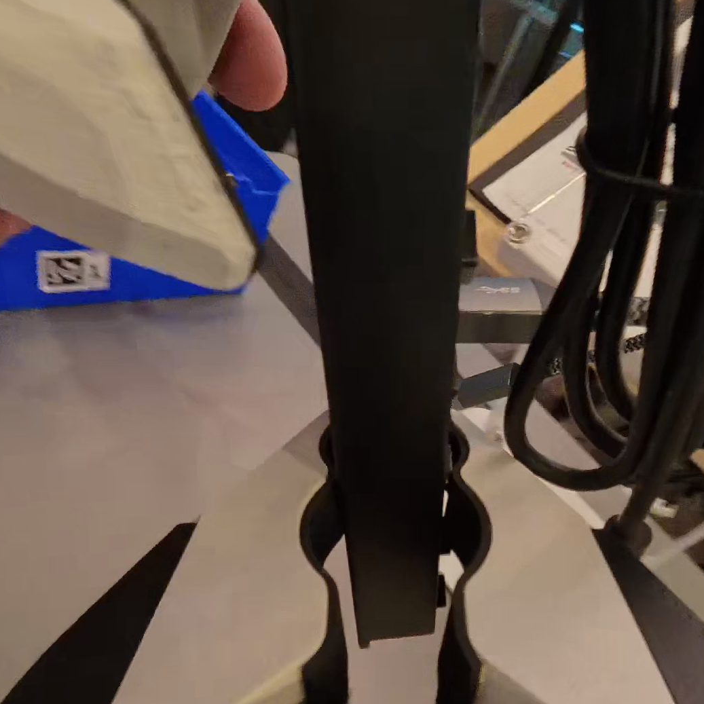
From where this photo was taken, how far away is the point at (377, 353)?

0.082 meters, roughly.

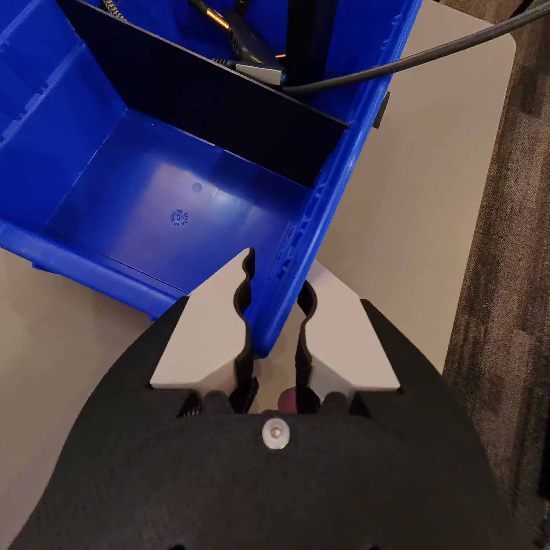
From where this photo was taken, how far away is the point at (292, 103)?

0.137 meters, roughly.

